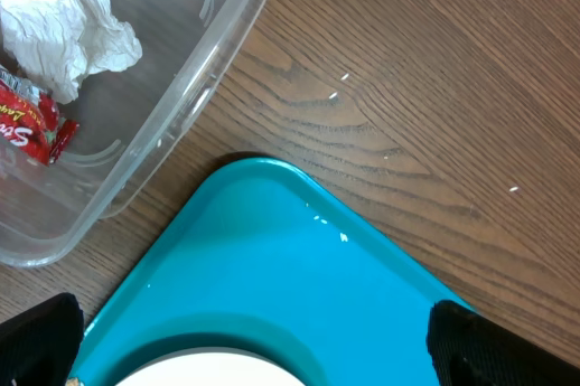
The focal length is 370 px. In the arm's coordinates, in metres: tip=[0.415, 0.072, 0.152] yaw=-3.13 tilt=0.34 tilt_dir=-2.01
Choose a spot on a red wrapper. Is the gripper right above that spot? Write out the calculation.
Red wrapper: pixel (0, 96)
Spot straight below the gripper: (220, 202)
Gap right in the picture ≈ -0.117 m
Gap up in the picture ≈ 0.064 m
Picture right, in the arm's axes = (cos(yaw), sin(yaw)) = (cos(-3.13), sin(-3.13)) = (-1.000, -0.012)
Picture up, in the arm's axes = (-sin(yaw), cos(yaw)) = (0.012, -1.000)
Move = gap right * picture right + gap up * picture up = -0.117 * (-1.000, -0.012) + 0.064 * (0.012, -1.000) = (0.118, -0.063) m
Goal = tip + move = (0.415, 0.072) + (0.118, -0.063) = (0.533, 0.009) m
Length of the move = sqrt(0.118^2 + (-0.063)^2) = 0.134 m
Lined up (within 0.02 m)? 0.134 >= 0.02, so no
